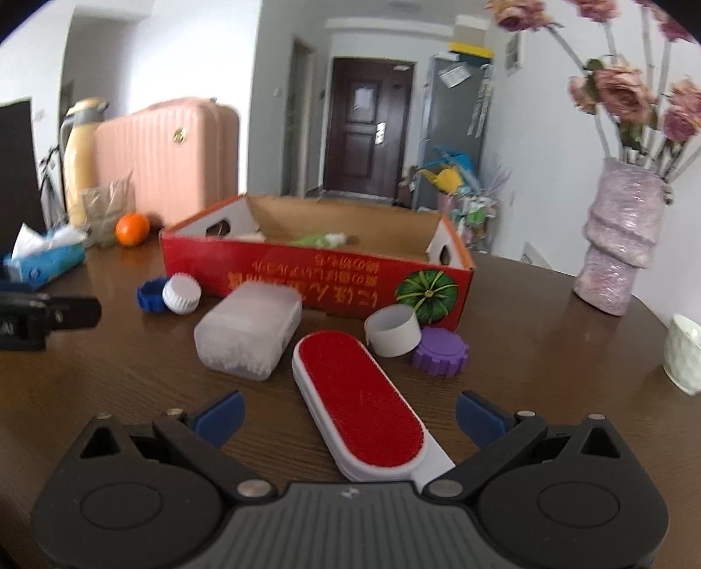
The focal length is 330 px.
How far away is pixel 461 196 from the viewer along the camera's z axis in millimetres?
1863

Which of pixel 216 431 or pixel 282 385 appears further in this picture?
pixel 282 385

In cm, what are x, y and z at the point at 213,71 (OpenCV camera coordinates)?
(-121.6, -215.2, 206.7)

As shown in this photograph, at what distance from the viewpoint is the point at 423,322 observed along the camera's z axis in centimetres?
31.5

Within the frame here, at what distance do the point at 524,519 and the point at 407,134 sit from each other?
4.80 m

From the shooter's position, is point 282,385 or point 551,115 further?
point 551,115

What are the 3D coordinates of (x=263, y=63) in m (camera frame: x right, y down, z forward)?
(-0.779, -2.248, 2.176)

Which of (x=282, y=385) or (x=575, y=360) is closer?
(x=282, y=385)

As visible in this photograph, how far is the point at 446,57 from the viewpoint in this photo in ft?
6.93

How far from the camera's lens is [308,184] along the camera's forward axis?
4.18 metres

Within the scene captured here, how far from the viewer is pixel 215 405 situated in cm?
10.5

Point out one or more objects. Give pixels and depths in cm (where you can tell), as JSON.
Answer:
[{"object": "translucent plastic box", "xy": [250, 333], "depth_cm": 22.5}, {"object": "purple cap", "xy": [440, 351], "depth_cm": 26.4}, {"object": "red cardboard box", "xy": [316, 280], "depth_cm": 30.8}, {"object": "white cup", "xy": [684, 352]}, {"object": "blue cap", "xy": [150, 294], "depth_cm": 30.7}, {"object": "white ring", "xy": [393, 329]}]

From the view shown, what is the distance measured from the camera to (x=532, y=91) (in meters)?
1.23

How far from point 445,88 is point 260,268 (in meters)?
2.92

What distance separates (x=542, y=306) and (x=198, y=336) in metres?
0.42

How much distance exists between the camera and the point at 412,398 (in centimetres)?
23.9

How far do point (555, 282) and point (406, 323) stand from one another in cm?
39.6

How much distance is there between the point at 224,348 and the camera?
0.746 feet
